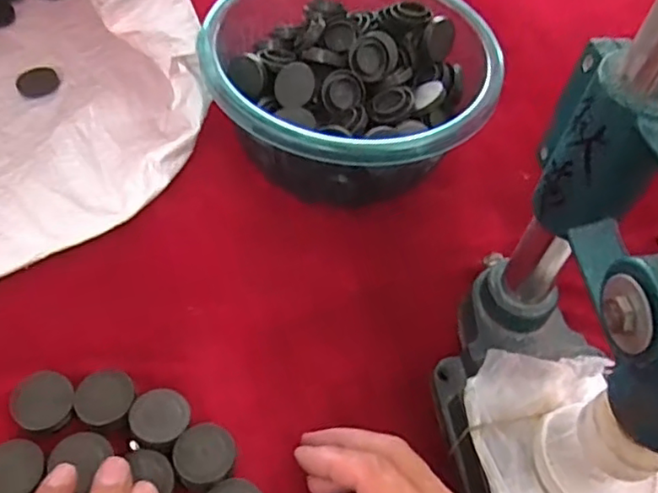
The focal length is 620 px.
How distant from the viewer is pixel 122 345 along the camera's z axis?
391 mm

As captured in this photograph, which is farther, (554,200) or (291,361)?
(291,361)

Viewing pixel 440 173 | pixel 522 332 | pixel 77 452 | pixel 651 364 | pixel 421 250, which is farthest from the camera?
pixel 440 173

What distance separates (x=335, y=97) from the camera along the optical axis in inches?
17.96

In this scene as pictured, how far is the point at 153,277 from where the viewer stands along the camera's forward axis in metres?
0.417

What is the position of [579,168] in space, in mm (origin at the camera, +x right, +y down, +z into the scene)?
(112, -35, 281)

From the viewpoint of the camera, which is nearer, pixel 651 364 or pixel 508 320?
pixel 651 364

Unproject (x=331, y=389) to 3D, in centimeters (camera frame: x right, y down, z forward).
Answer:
(0.2, 8.8, 38.5)

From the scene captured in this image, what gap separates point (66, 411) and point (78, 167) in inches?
7.27

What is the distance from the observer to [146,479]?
328 millimetres

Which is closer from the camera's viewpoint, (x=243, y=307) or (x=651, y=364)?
(x=651, y=364)

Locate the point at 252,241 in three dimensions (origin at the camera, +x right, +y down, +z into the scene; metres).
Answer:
(-0.054, -0.004, 0.439)

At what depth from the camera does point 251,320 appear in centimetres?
41.0

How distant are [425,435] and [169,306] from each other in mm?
181

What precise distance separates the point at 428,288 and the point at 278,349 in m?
0.111

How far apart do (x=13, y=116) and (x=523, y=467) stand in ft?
1.460

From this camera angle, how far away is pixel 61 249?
0.416 m

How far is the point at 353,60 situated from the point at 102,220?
0.215 m

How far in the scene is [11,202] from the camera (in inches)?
16.72

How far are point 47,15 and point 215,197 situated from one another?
28.2 centimetres

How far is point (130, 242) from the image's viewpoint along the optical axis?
42.8 cm

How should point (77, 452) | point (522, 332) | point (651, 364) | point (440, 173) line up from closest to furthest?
point (651, 364) → point (77, 452) → point (522, 332) → point (440, 173)

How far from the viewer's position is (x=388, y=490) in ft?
0.946
